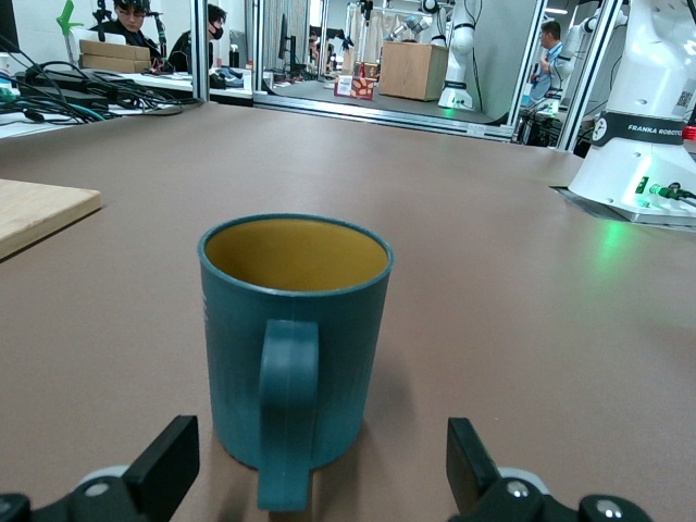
how much do we shift the wrist sideways to center the fingers on the cup @ <296, 282>
Measure in m. Should be 0.018 m left.
Vertically, in the tool's frame, how far is it from the tool tip's line to the cup @ <296, 282>? Measure in m. Roughly 0.049 m up.
Given the gripper's current pointing direction, how far ahead of the fingertips is the cup @ <296, 282>? Measure in m. About 0.060 m, forward only.
